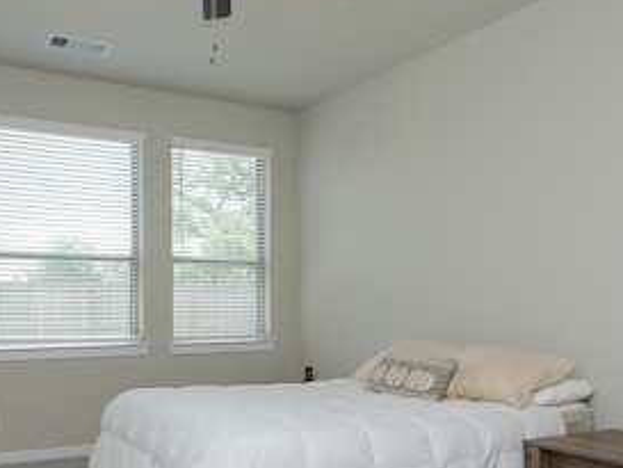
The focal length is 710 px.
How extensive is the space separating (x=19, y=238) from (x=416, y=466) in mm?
3271

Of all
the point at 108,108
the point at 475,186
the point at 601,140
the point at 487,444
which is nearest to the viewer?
the point at 487,444

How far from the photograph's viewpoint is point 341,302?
5.52 meters

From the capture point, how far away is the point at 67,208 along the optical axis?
502cm

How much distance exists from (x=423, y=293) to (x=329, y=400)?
55.2 inches

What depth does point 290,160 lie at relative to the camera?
20.0 feet

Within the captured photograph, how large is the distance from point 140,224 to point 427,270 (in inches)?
85.4

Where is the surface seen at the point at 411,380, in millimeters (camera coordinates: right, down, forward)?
(533, 800, 3839)

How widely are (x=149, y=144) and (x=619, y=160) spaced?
326cm

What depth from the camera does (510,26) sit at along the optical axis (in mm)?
4306

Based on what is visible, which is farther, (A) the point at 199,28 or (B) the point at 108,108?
(B) the point at 108,108

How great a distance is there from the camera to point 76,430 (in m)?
4.85

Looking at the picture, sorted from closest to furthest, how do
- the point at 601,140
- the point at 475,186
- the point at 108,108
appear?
the point at 601,140 → the point at 475,186 → the point at 108,108

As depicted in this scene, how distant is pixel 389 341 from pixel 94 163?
2.51 m

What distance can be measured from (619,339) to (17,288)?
12.3 ft

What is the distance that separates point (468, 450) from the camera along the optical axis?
10.1 feet

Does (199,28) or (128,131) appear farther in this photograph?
(128,131)

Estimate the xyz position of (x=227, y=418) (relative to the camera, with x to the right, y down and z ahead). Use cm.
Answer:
(-36, 79, 291)

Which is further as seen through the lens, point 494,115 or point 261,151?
point 261,151

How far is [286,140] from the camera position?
20.0 ft

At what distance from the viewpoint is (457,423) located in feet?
10.3

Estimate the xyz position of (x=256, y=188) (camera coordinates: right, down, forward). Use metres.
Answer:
(-0.48, -0.37, 5.98)

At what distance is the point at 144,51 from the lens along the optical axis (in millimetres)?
4659
